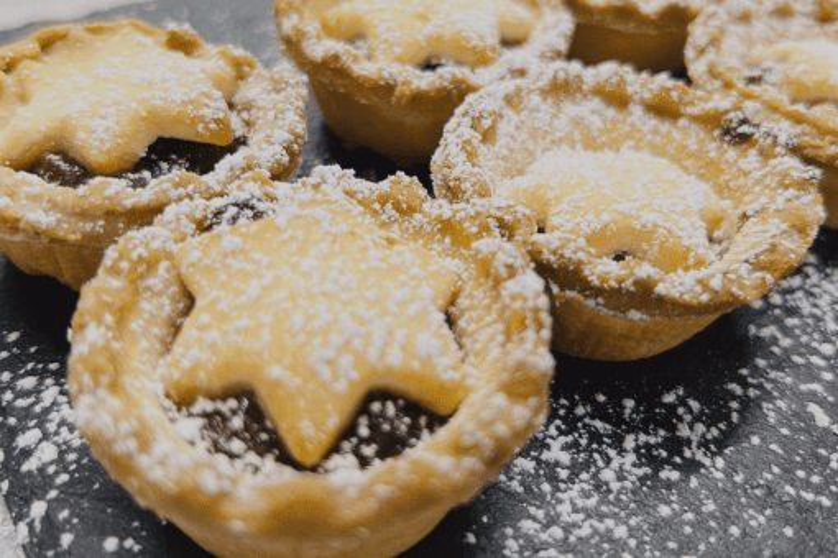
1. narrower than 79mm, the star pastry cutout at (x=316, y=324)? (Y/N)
Y
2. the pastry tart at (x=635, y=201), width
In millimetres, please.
65
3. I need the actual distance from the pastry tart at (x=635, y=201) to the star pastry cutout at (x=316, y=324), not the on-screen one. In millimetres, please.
66
